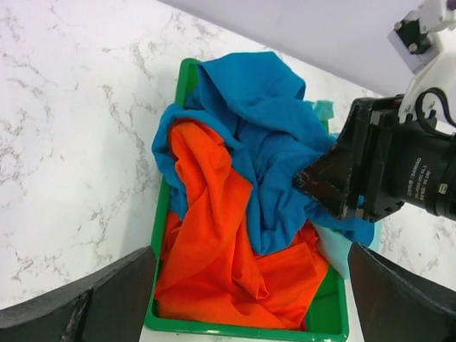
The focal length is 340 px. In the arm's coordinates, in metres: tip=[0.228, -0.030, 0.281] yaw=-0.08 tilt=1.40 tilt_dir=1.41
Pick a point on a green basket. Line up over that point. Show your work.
Green basket: at (327, 317)
Going straight down, the gripper lands at: (156, 329)
Offset right in the image ≈ 0.211 m
Offset up in the image ≈ 0.033 m
Image right, in the arm's axes = (cos(yaw), sin(yaw)) = (cos(-0.08), sin(-0.08)) = (0.997, -0.080)
Image up, in the arm's axes = (-sin(yaw), cos(yaw)) = (0.080, 0.997)
Move = offset right · image right + offset up · image up = 0.211 · (0.997, -0.080) + 0.033 · (0.080, 0.997) = (0.213, 0.016) m
Goal = tip + move = (0.228, -0.030) + (0.213, 0.016) = (0.441, -0.014) m
Length of the move = √(0.213² + 0.016²) = 0.214 m
Already lined up (within 0.02 m)? 0.214 ≥ 0.02, so no
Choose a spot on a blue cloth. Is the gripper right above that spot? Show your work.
Blue cloth: at (247, 95)
Going straight down, the gripper lands at: (156, 329)
Offset right in the image ≈ 0.043 m
Offset up in the image ≈ 0.220 m
Image right, in the arm's axes = (cos(yaw), sin(yaw)) = (cos(-0.08), sin(-0.08)) = (0.997, -0.080)
Image up, in the arm's axes = (-sin(yaw), cos(yaw)) = (0.080, 0.997)
Move = offset right · image right + offset up · image up = 0.043 · (0.997, -0.080) + 0.220 · (0.080, 0.997) = (0.060, 0.216) m
Goal = tip + move = (0.228, -0.030) + (0.060, 0.216) = (0.288, 0.186) m
Length of the move = √(0.060² + 0.216²) = 0.224 m
Lined up (within 0.02 m)? 0.224 ≥ 0.02, so no
